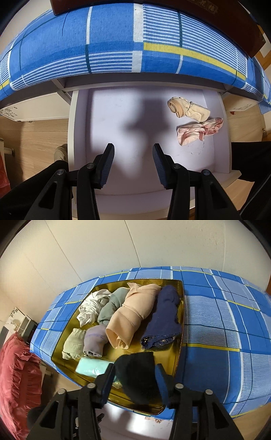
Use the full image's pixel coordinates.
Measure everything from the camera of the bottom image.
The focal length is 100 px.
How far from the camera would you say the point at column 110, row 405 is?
Approximately 420 mm.
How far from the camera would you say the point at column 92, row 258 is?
Approximately 371 mm.
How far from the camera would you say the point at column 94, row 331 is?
Approximately 223 mm.
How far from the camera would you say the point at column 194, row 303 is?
Approximately 237 mm.
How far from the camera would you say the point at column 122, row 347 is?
Approximately 213 mm.
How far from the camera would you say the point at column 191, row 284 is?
Approximately 274 mm.
